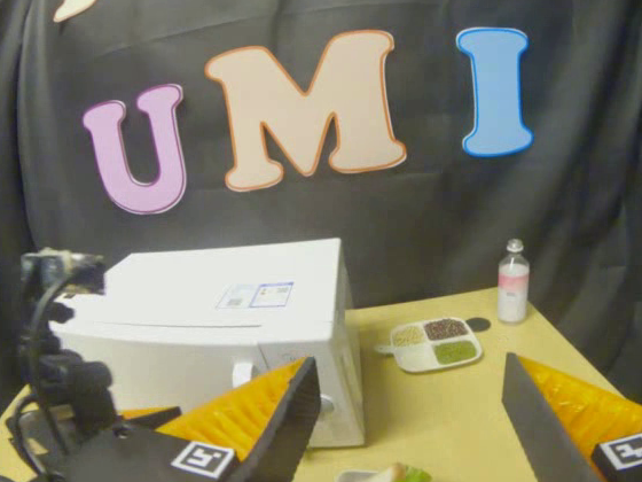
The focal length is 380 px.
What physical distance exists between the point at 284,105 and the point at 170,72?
0.272m

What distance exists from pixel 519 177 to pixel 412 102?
0.952ft

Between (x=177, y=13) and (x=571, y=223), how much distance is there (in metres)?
1.035

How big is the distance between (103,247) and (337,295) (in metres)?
0.681

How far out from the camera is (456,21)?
1.825 feet

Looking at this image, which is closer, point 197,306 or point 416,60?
point 197,306

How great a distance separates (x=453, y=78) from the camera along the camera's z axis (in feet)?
1.987

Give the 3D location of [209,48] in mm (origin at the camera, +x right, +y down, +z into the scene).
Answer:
(-249, -419, 618)

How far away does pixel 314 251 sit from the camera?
1.851 feet

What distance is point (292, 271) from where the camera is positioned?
50.6 cm

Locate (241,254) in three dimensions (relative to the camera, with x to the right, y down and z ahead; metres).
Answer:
(-0.133, 0.026, 0.597)

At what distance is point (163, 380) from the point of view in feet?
1.318

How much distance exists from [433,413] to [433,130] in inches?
22.47

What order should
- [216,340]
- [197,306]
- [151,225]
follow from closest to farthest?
[216,340] < [197,306] < [151,225]

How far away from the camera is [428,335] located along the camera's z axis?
25.57 inches

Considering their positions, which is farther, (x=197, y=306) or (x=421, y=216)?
(x=421, y=216)

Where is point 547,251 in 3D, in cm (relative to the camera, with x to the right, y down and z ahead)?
(51.5, 3.8, 72.5)

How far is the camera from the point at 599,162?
629 mm

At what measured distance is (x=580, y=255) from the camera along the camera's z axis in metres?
0.724

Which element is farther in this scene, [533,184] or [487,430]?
[533,184]

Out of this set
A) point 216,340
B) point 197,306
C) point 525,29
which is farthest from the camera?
point 525,29

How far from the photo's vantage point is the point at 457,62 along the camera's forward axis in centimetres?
59.1

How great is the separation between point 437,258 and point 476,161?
25.2 centimetres
